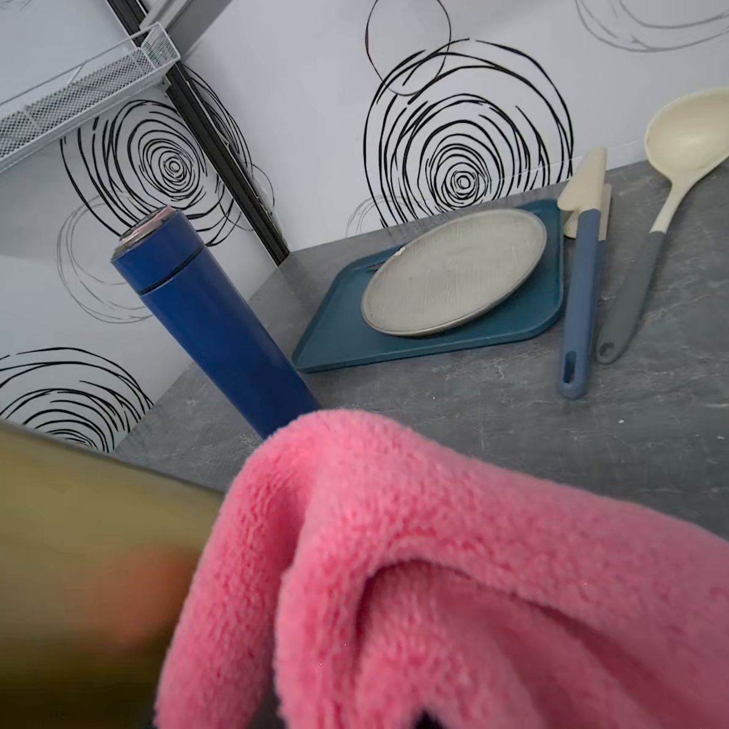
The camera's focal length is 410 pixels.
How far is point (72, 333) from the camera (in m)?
0.64
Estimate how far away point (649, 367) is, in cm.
27.4
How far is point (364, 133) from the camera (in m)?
0.65
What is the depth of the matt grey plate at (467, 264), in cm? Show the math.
Physical size ≈ 20.1 cm
Edge pixels: (364, 318), (545, 228)
Apparent size = √((545 - 364)² + (318 - 228)²) = 202 px
Depth = focal length × physical size / apparent size = 410 × 20.1 / 202 = 40.8 cm
